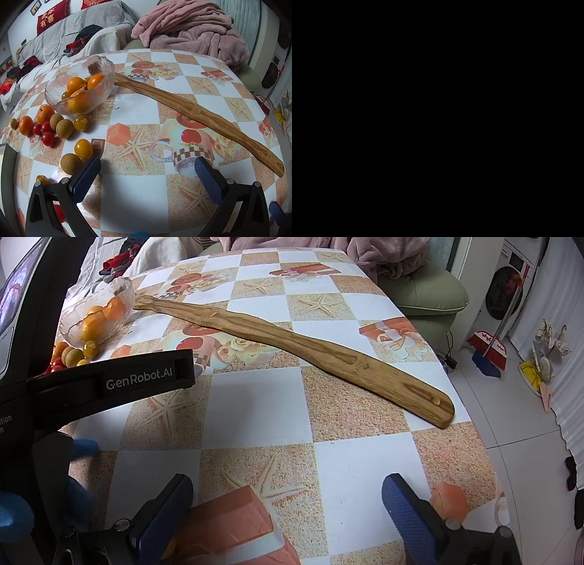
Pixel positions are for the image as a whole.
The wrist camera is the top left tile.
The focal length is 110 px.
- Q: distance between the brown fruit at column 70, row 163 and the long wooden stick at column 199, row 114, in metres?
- 0.166 metres
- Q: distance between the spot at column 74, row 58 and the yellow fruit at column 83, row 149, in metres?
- 0.839 metres
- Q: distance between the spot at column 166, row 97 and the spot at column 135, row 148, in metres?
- 0.086 metres
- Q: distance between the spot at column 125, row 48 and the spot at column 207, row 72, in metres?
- 0.515 metres
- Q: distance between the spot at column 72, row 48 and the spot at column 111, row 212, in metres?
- 1.004 metres
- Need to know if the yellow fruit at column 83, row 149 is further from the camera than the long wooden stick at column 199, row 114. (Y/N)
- N
